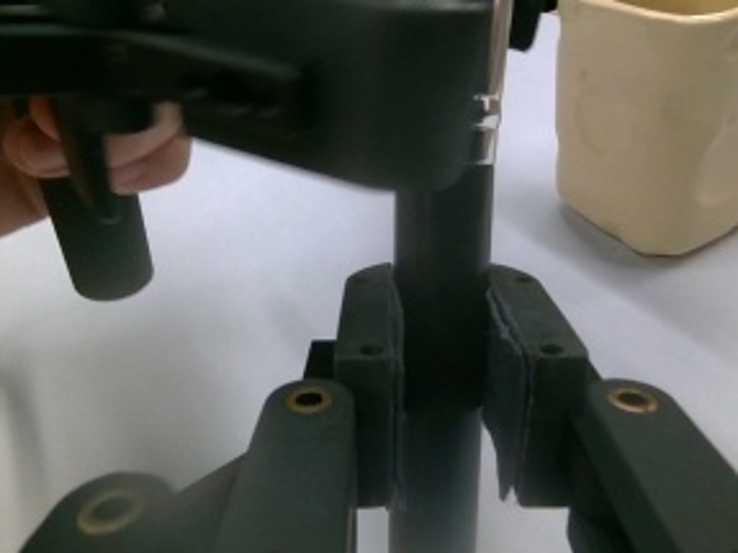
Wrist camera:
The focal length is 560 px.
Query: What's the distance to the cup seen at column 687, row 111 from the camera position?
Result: approximately 19.8 cm
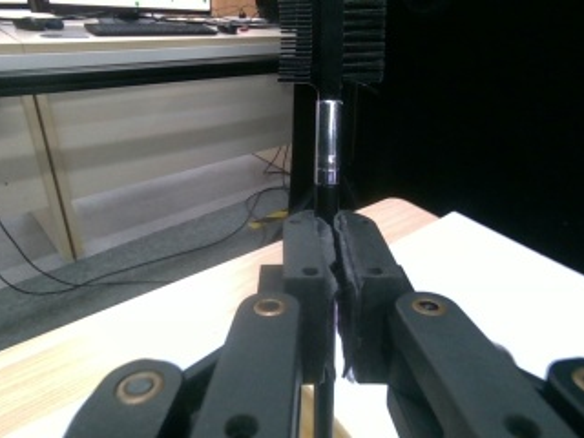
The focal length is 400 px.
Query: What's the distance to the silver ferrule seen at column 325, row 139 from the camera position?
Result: approximately 10.7 cm
